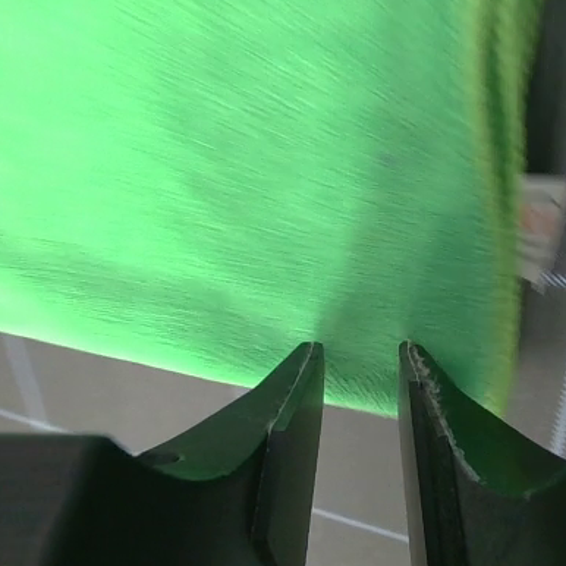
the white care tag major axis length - 2.5 centimeters.
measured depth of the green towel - 14.6 centimeters.
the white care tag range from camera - 13.5 centimeters.
